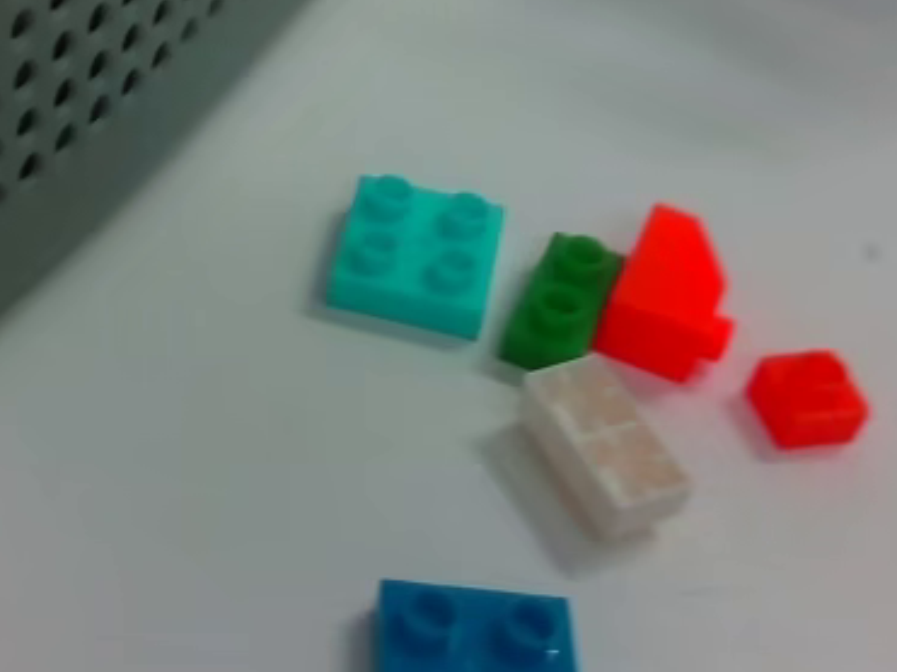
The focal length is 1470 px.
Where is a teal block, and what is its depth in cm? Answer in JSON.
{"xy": [419, 247], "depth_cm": 29.9}
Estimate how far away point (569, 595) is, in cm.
25.5
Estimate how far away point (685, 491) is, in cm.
25.6
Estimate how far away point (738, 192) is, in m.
0.331
